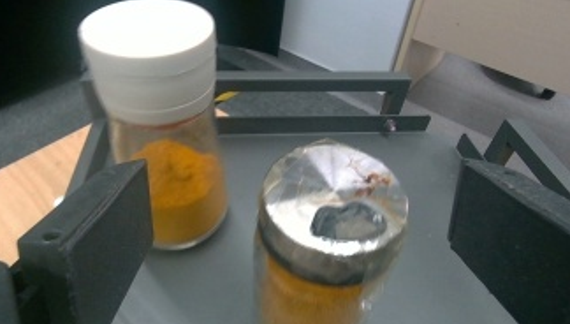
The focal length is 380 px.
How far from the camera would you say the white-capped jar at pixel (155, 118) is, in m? 0.164 meters.
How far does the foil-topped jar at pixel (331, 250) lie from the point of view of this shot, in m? 0.129 meters.
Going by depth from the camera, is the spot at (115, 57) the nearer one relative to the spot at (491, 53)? Yes.
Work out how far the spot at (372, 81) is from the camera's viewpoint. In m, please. 0.296 meters.
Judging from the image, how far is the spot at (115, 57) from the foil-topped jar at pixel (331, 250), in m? 0.108 meters.
